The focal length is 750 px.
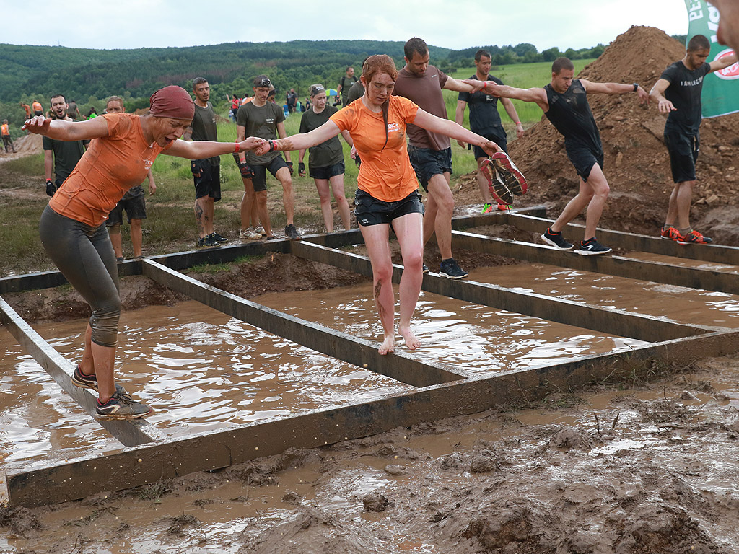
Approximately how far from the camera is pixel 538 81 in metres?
33.9

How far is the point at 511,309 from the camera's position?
6.34 m

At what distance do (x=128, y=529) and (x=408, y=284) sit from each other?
268 centimetres

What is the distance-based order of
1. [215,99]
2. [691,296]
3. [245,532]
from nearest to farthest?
1. [245,532]
2. [691,296]
3. [215,99]

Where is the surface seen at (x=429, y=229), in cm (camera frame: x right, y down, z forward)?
(60, -47, 756)

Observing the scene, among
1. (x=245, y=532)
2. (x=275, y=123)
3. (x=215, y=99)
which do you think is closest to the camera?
(x=245, y=532)

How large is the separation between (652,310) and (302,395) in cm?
352

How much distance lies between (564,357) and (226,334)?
3.13 meters

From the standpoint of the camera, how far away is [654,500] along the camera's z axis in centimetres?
292

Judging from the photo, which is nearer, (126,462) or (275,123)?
(126,462)

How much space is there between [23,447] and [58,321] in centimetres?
364

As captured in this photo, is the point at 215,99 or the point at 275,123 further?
the point at 215,99

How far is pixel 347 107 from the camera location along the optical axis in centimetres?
516

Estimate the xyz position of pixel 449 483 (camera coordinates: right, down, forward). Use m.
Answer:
(0.37, 0.95, 3.47)

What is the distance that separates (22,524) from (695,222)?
9.30m

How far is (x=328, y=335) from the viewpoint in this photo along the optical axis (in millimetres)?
5457

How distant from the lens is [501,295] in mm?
6422

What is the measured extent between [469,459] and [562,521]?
2.84 ft

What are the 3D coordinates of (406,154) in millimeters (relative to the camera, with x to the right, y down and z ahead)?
(261, -858, 5289)

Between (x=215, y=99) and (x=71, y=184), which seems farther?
(x=215, y=99)

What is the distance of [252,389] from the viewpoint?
5.50m

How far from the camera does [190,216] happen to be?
11938 mm

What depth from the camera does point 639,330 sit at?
5.45 meters
